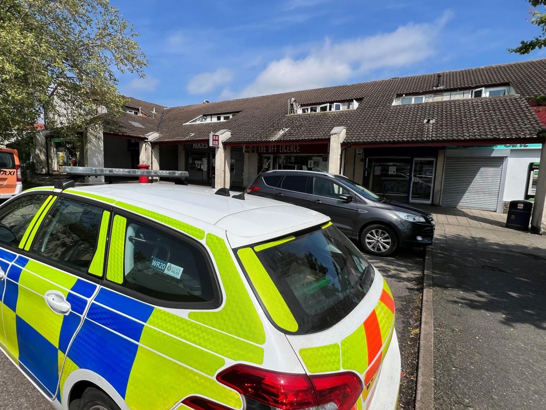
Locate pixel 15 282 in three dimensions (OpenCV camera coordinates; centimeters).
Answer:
(-172, 52, 198)

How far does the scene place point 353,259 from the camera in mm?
2293

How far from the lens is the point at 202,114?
2341 cm

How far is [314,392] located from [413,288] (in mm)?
4411

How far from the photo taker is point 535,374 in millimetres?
3137

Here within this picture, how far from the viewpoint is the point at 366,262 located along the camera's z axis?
8.09ft

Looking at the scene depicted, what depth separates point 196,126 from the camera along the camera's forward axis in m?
21.1

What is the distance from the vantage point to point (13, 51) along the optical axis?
965 cm

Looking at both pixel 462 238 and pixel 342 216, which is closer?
pixel 342 216

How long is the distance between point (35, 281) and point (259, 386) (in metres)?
1.60

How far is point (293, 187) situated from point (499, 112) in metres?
9.88

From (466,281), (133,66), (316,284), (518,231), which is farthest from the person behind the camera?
(133,66)

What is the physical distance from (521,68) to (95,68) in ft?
65.2

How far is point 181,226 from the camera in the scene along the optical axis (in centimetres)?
157

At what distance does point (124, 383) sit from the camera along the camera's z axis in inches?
54.8

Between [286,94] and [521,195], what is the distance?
48.0 ft

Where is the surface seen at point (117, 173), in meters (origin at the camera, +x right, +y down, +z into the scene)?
(-1.34, -0.27, 2.63)

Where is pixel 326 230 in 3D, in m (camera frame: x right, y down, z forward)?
(0.34, 0.17, 2.21)

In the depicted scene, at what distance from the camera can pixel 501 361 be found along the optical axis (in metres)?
3.29

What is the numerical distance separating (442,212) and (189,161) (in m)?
16.9

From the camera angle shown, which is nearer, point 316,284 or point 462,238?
point 316,284

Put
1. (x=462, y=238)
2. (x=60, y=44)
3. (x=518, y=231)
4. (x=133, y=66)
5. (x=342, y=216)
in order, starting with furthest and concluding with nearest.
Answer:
(x=133, y=66) > (x=60, y=44) > (x=518, y=231) > (x=462, y=238) > (x=342, y=216)

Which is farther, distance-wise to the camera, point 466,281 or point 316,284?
point 466,281
